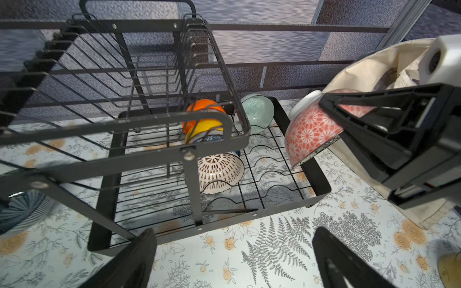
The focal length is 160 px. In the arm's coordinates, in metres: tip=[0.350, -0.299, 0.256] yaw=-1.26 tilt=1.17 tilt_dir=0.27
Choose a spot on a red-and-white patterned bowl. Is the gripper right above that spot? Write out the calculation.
Red-and-white patterned bowl: pixel (309, 129)
Going straight down, the gripper lands at: (219, 269)
Gap right in the picture ≈ 0.072 m
Gap up in the picture ≈ 0.086 m
Picture right, in the arm's axes = (cos(yaw), sin(yaw)) = (cos(-1.26), sin(-1.26)) = (0.306, -0.952)
Picture up, in the arm's axes = (-sin(yaw), cos(yaw)) = (0.952, 0.306)
Move = gap right × picture right + gap up × picture up = 0.072 × (0.306, -0.952) + 0.086 × (0.952, 0.306) = (0.104, -0.042) m
Goal = tip + move = (0.350, -0.299) + (0.104, -0.042) = (0.454, -0.341) m
Distance to move = √(0.104² + (-0.042)²) = 0.112 m
Lined up (within 0.02 m)? 0.112 ≥ 0.02, so no
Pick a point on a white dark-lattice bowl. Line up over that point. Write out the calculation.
White dark-lattice bowl: pixel (219, 172)
Going straight down, the gripper lands at: (219, 269)
Gap right in the picture ≈ -0.010 m
Gap up in the picture ≈ 0.161 m
Picture right, in the arm's axes = (cos(yaw), sin(yaw)) = (cos(-1.26), sin(-1.26)) = (0.306, -0.952)
Picture up, in the arm's axes = (-sin(yaw), cos(yaw)) = (0.952, 0.306)
Move = gap right × picture right + gap up × picture up = -0.010 × (0.306, -0.952) + 0.161 × (0.952, 0.306) = (0.150, 0.059) m
Goal = tip + move = (0.350, -0.299) + (0.150, 0.059) = (0.500, -0.240) m
Distance to move = √(0.150² + 0.059²) = 0.161 m
Lined up already (within 0.02 m)? 0.161 ≥ 0.02, so no
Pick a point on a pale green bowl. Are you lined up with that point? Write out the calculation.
Pale green bowl: pixel (256, 112)
Going straight down, the gripper lands at: (219, 269)
Gap right in the picture ≈ 0.079 m
Gap up in the picture ≈ 0.313 m
Picture right, in the arm's axes = (cos(yaw), sin(yaw)) = (cos(-1.26), sin(-1.26)) = (0.306, -0.952)
Picture up, in the arm's axes = (-sin(yaw), cos(yaw)) = (0.952, 0.306)
Move = gap right × picture right + gap up × picture up = 0.079 × (0.306, -0.952) + 0.313 × (0.952, 0.306) = (0.322, 0.021) m
Goal = tip + move = (0.350, -0.299) + (0.322, 0.021) = (0.672, -0.278) m
Distance to move = √(0.322² + 0.021²) = 0.323 m
Lined up (within 0.02 m)? 0.323 ≥ 0.02, so no
